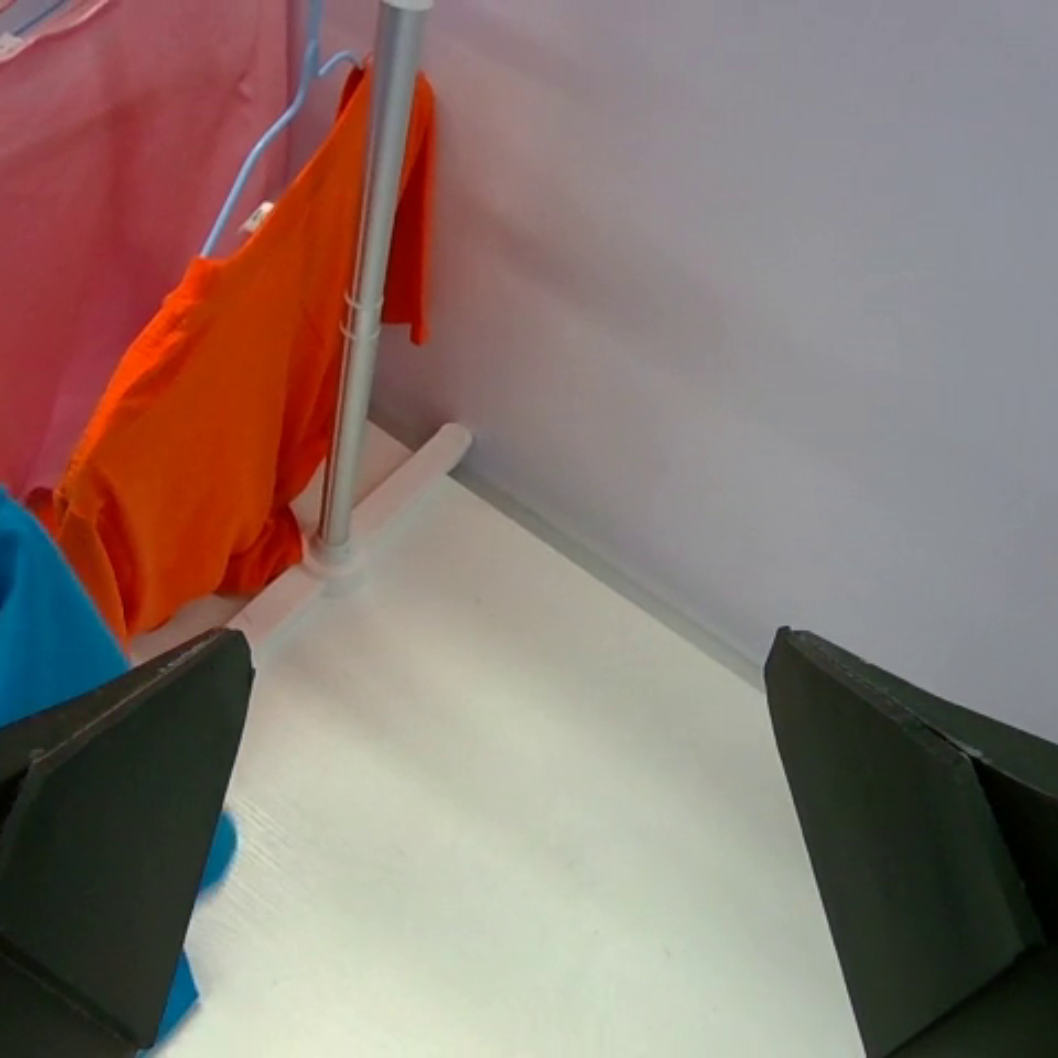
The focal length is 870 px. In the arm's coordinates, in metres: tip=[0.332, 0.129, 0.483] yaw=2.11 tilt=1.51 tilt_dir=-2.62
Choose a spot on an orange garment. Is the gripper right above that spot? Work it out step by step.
Orange garment: pixel (206, 439)
Going straight down, the gripper lands at: (289, 1029)
Gap right in the image ≈ -0.097 m
Gap up in the image ≈ 0.242 m
Image right, in the arm's axes = (cos(yaw), sin(yaw)) = (cos(2.11), sin(2.11)) = (-0.513, 0.858)
Image up, in the arm's axes = (-sin(yaw), cos(yaw)) = (-0.858, -0.513)
Move = gap right × image right + gap up × image up = -0.097 × (-0.513, 0.858) + 0.242 × (-0.858, -0.513) = (-0.158, -0.207) m
Target = tip + move = (0.332, 0.129) + (-0.158, -0.207) = (0.174, -0.078) m
Length of the move = √((-0.158)² + (-0.207)²) = 0.260 m
Lined up (within 0.02 m)? 0.260 ≥ 0.02, so no
